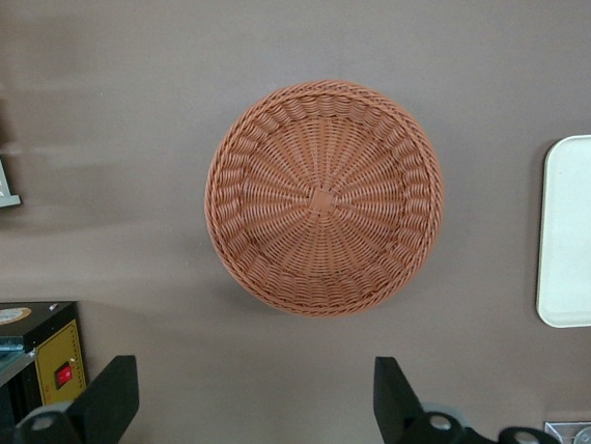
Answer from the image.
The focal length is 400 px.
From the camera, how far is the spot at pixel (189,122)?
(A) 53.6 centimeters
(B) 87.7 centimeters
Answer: A
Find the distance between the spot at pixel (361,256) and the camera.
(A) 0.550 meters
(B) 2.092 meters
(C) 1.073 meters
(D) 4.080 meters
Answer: A
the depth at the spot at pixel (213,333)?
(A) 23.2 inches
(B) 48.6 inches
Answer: A
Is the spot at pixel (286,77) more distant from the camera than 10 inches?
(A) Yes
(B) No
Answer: A
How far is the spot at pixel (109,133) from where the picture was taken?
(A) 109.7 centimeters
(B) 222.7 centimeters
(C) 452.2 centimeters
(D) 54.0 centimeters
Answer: D
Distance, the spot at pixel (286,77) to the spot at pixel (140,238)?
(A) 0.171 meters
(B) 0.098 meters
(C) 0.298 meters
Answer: C
